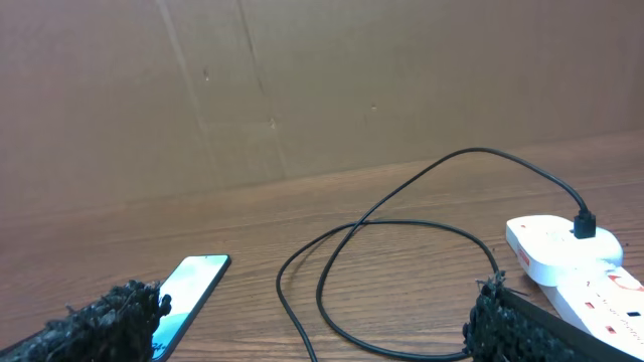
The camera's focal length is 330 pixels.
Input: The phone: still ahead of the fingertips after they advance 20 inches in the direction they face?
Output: No.
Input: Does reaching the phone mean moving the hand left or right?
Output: Should be left.
